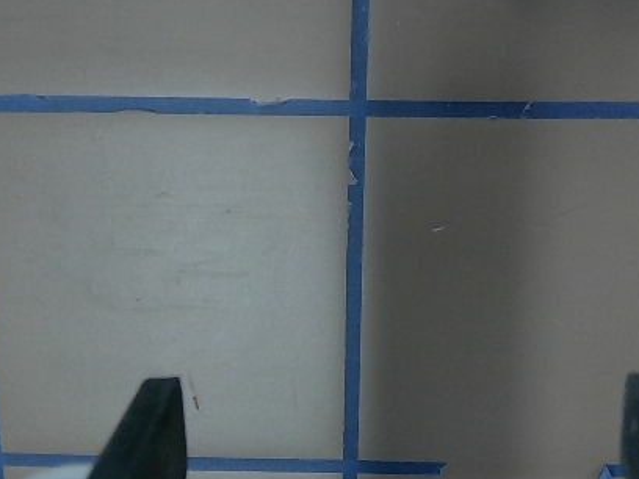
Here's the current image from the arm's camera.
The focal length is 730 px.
I need to know if the spot at pixel (x=503, y=66) is closer than 20 centimetres to the camera.
1. No 2. Yes
1

the spot at pixel (x=251, y=376) further than 80 centimetres from cam
1. No 2. Yes
1

Camera distance of the spot at pixel (x=362, y=0)?
1. 19.1 centimetres 2. 41.5 centimetres
2

Quick check: how far is the spot at pixel (x=362, y=0) from the spot at pixel (x=251, y=376)?
1. 93.6 centimetres 2. 38.1 centimetres 3. 24.3 centimetres 4. 59.7 centimetres
3

Along the viewing direction, how far away is the spot at pixel (x=292, y=25)?
1. 24.4 centimetres 2. 42.1 centimetres 3. 14.2 centimetres 4. 8.3 centimetres
2

what is distance of the spot at pixel (x=332, y=198) to the camera
1. 44.5 centimetres 2. 25.3 centimetres 3. 14.4 centimetres 4. 78.1 centimetres
1

